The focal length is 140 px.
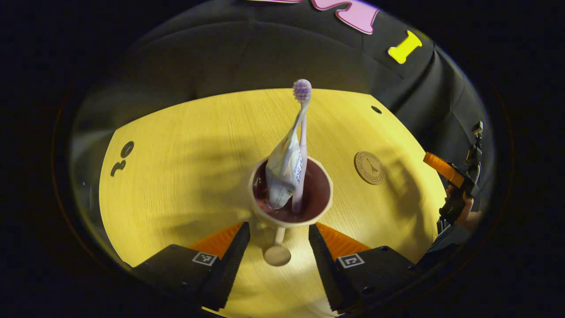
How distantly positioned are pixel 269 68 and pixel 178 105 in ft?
0.89

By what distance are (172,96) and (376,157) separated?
542 mm

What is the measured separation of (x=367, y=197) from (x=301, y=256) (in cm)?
18.1

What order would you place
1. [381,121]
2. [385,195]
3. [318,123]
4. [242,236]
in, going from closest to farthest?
[242,236], [385,195], [318,123], [381,121]

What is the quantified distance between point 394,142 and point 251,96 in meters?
0.47

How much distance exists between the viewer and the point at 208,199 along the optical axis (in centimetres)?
19.0

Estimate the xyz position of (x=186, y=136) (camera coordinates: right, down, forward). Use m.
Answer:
(-0.201, -0.063, 0.244)

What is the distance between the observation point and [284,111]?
33.1cm

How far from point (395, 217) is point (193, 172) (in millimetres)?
417

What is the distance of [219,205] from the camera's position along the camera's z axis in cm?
18.9

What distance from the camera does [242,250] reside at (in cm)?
10.7

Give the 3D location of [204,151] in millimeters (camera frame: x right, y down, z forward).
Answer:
(-144, -24, 234)

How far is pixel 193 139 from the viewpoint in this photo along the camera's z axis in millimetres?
244

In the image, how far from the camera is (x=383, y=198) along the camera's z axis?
0.791ft

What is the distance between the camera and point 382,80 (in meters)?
0.39

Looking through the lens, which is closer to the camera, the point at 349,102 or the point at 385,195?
the point at 385,195

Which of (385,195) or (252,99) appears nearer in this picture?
(385,195)

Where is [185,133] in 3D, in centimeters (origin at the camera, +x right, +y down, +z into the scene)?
(-20.6, -7.1, 24.7)

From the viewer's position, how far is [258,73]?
0.28 m

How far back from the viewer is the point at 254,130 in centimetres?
28.0

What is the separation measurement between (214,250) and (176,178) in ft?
0.59

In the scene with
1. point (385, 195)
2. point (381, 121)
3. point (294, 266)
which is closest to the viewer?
point (294, 266)

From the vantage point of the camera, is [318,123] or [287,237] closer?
[287,237]
